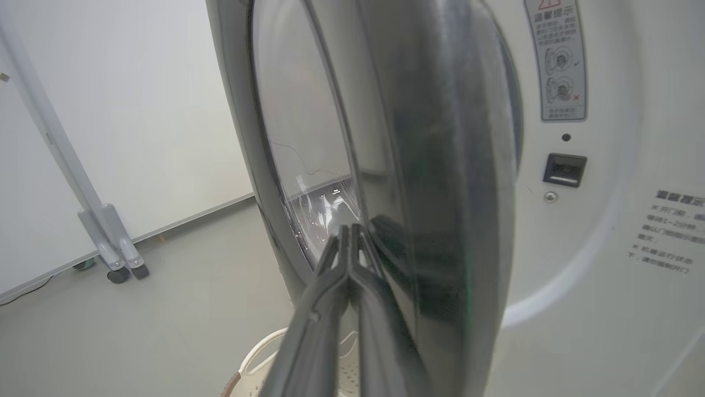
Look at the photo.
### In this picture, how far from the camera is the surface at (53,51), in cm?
72.6 centimeters

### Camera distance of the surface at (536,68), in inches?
6.3 inches

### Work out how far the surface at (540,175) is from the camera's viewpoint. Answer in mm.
183 millimeters

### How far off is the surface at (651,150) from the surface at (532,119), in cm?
6.1 centimeters

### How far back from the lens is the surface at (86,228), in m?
0.869 meters

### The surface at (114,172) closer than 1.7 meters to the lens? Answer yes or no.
Yes

